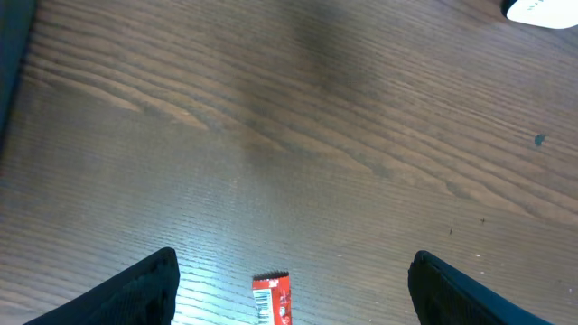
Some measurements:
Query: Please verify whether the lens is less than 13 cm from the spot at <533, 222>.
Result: no
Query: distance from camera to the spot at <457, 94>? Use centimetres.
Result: 30.8 cm
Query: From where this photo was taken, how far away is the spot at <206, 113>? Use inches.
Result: 10.6 in
